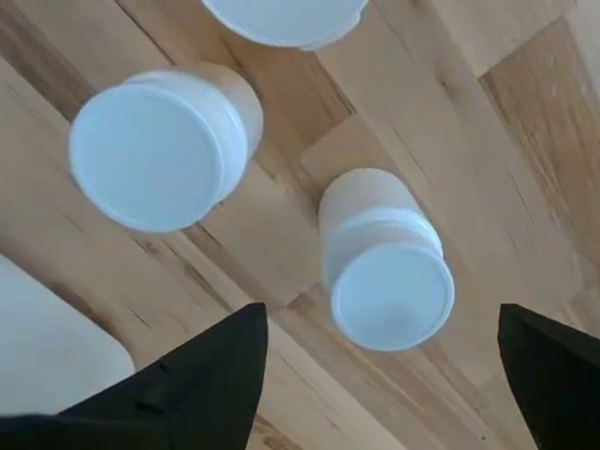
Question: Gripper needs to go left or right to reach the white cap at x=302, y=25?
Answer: Left.

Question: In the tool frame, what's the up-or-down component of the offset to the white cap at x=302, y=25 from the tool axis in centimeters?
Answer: Up: 6.8 cm.

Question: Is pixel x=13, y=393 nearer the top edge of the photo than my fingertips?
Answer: No.

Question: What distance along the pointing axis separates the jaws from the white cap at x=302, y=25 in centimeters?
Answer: 1.8 cm.

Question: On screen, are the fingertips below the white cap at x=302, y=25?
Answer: Yes.

